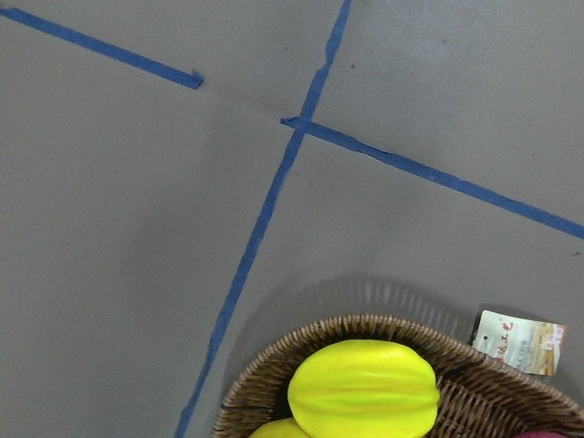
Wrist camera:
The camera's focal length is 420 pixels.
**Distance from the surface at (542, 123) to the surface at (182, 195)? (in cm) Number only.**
29.5

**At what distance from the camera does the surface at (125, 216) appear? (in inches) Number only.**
13.8

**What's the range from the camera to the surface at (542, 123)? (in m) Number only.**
0.334

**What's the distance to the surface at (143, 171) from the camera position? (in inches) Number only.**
13.7

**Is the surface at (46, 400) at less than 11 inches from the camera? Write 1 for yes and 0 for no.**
0

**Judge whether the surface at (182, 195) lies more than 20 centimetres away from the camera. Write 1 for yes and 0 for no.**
1

